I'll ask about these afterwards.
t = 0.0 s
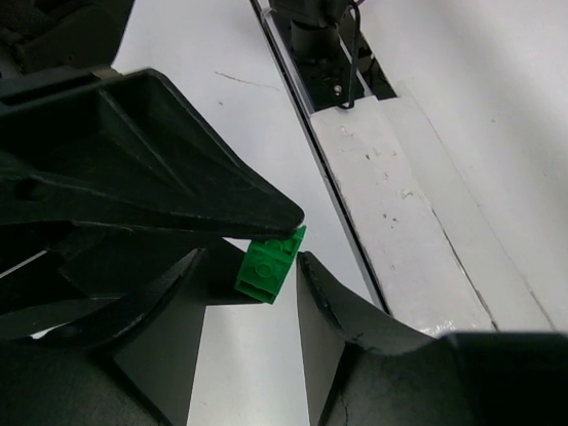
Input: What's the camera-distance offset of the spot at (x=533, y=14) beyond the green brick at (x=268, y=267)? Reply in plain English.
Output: Close to 43.1 cm.
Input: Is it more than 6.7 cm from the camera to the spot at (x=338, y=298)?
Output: Yes.
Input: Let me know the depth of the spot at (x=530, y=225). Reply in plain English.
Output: 45.9 cm from the camera.
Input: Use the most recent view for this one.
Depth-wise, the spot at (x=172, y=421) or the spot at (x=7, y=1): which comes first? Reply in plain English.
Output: Pretty sure it's the spot at (x=172, y=421).
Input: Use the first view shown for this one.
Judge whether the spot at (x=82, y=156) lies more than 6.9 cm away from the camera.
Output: Yes.
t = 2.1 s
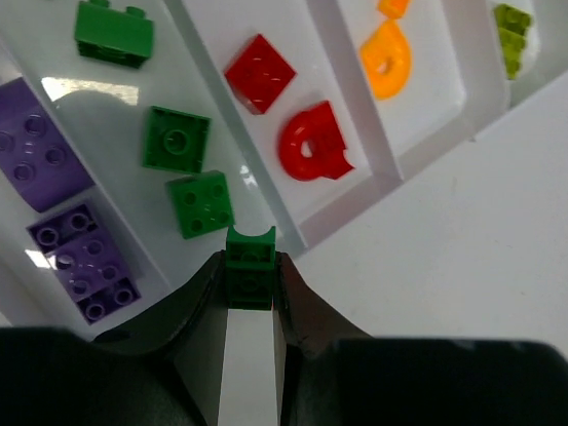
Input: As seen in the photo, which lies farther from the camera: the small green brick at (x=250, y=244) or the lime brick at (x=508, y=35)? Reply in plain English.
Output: The farther one is the lime brick.
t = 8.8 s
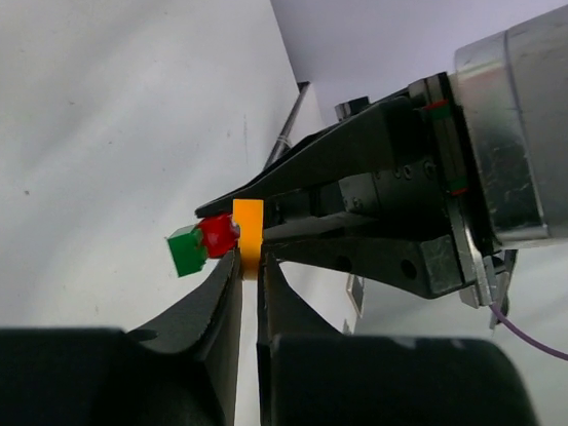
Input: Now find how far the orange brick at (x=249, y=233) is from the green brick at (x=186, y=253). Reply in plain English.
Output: I'd say 3.3 cm.
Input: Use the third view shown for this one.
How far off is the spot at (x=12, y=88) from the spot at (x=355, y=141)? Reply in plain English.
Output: Roughly 24.0 cm.
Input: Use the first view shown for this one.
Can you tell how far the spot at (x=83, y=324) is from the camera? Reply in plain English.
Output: I'd say 7.8 cm.
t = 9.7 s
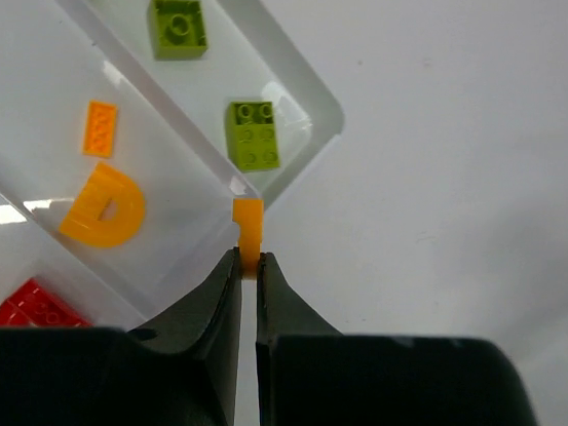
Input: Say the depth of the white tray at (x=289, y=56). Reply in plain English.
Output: It's 28.3 cm away.
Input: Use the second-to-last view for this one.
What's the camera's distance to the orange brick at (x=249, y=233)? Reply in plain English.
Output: That's 13.7 cm.
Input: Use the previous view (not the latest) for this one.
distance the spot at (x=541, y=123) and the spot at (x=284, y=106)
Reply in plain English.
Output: Somewhere around 62.4 cm.
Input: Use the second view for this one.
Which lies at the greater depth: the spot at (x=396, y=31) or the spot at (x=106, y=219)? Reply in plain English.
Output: The spot at (x=396, y=31) lies farther out.
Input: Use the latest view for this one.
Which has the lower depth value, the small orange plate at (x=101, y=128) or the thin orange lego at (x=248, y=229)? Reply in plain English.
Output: The thin orange lego is the nearer one.
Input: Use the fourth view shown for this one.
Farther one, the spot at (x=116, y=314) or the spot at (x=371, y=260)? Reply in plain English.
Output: I'd go with the spot at (x=371, y=260).
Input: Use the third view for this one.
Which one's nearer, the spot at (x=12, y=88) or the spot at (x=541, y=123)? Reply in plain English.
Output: That's the spot at (x=541, y=123).
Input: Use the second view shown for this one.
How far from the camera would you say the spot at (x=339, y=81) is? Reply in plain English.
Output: Around 26.6 cm.
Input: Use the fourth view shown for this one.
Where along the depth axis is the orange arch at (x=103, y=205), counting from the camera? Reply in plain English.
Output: Close to 24.2 cm.
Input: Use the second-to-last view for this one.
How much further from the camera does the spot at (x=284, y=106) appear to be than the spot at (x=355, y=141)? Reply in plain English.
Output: Around 53.6 cm, I think.
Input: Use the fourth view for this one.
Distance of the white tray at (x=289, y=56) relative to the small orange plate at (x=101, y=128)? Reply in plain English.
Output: That's roughly 13.6 cm.
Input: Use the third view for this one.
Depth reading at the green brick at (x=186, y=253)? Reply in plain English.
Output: 15.5 cm, roughly.
